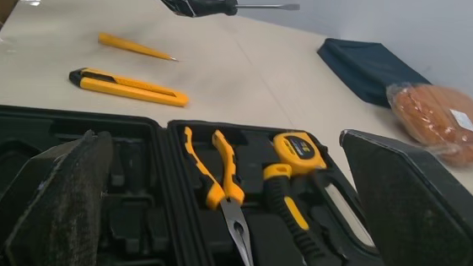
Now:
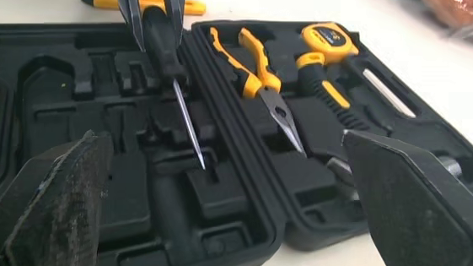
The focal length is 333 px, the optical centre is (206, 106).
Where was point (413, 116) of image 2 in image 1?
[370, 244]
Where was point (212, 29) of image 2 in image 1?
[187, 129]
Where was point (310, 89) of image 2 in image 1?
[273, 204]
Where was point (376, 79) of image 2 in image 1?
[339, 198]
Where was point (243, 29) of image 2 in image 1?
[217, 132]
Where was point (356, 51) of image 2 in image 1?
[323, 166]
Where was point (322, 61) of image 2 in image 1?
[289, 174]
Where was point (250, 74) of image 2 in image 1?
[215, 183]
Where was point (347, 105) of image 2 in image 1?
[306, 227]
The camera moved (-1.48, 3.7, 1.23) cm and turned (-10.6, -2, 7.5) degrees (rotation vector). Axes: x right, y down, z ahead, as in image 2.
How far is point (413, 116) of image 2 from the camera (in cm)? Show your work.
Same point in image 1: (370, 244)
Lens distortion: small
With the camera's turn undone = (370, 244) rotated by (10.6, 2, -7.5) degrees = (388, 156)
Shift in y = 156 − 116 = 40 px
Pixels from centre = 156 − 106 = 50 px
Depth = (focal length × move down − pixels from centre × move ahead) ÷ shift = (333 × 3.7 − 50 × 1.23) ÷ 40 = (1232.1 − 61.5) ÷ 40 = 1170.6 ÷ 40 = 29.3 cm
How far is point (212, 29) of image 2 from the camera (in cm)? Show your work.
Same point in image 1: (187, 129)
Lens distortion: small
With the camera's turn undone = (187, 129) rotated by (10.6, 2, -7.5) degrees = (198, 69)
Shift in y = 69 − 29 = 40 px
Pixels from centre = 69 − 106 = -37 px
Depth = (focal length × move down − pixels from centre × move ahead) ÷ shift = (333 × 3.7 − (-37) × 1.23) ÷ 40 = (1232.1 − (-45.51)) ÷ 40 = 1277.61 ÷ 40 = 31.9 cm
